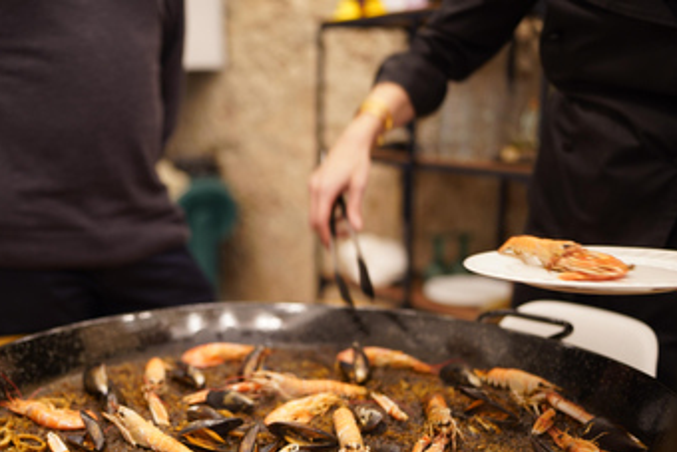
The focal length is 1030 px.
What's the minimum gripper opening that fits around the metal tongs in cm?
4 cm
